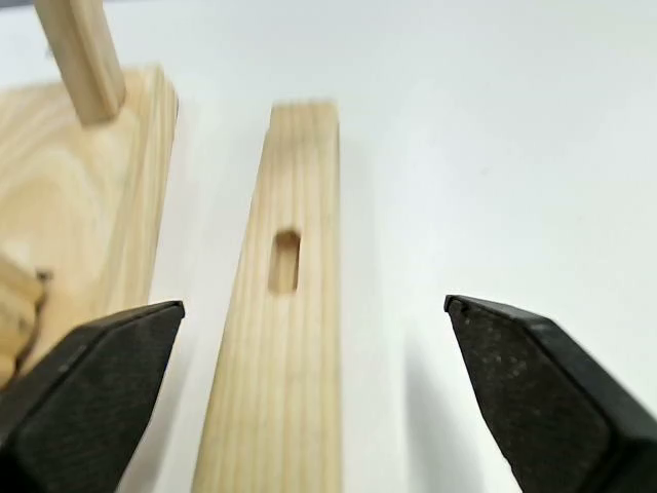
Question: What's the straight distance from the surface at column 534, row 455 over to the surface at column 317, row 400? A rough figure will do.
Answer: around 5 cm

Question: Based on this photo, what's the distance between the surface at column 77, row 125 and the surface at column 84, row 22? A rough figure will do.
Answer: around 5 cm

Question: The surface at column 317, row 400 is how far from the camera? A rough figure will do.
Answer: around 9 cm

Question: From the camera's point of view, is the surface at column 95, row 142 more than 27 cm away? True or false?
Answer: false

